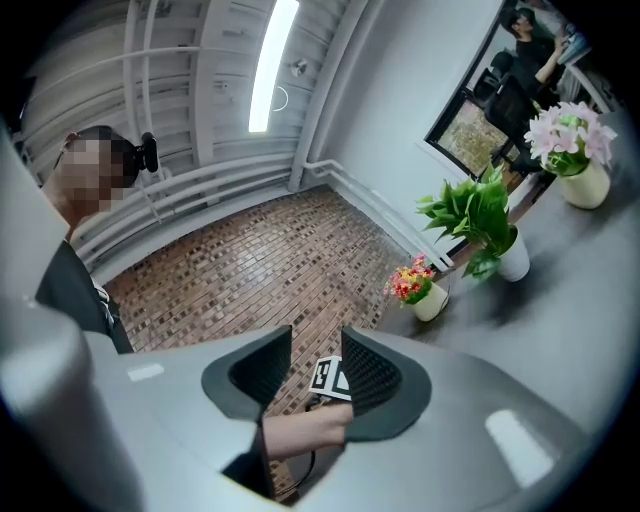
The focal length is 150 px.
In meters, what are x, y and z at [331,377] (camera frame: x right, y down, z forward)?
(0.022, 0.237, 0.235)

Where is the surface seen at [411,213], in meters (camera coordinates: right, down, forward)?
(1.276, -0.535, 1.875)

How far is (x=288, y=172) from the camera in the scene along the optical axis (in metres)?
2.00

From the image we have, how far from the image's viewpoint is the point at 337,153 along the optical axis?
2.14m

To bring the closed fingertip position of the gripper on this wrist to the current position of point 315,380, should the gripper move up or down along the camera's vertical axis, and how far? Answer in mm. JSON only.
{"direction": "down", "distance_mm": 216}

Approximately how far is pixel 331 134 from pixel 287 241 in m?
1.89

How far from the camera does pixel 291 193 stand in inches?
84.43

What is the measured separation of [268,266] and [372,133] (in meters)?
2.17

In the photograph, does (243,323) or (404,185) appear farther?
(404,185)

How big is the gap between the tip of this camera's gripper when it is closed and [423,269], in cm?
43.5

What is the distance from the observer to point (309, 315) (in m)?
1.24

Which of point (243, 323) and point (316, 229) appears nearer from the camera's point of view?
point (243, 323)

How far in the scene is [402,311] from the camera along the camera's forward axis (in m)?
0.65

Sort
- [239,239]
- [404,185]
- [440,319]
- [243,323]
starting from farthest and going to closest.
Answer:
[404,185], [239,239], [243,323], [440,319]

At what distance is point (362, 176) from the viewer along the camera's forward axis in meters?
2.08

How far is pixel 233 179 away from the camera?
55.50 inches

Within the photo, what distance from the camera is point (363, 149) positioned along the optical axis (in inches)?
74.08

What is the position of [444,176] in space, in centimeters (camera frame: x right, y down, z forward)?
(153.0, -92.6, 141.9)

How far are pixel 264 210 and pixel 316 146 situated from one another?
3.679 feet

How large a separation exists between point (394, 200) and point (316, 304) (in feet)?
5.71

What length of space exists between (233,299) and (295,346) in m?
0.62

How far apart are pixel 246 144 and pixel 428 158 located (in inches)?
90.85

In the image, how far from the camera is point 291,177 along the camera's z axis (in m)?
2.03

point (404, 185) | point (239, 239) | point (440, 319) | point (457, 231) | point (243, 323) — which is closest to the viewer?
point (457, 231)

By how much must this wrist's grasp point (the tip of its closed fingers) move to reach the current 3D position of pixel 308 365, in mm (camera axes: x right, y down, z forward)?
(-79, 820, 889)

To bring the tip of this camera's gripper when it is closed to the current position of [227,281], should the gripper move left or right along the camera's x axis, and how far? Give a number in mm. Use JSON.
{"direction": "left", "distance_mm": 784}
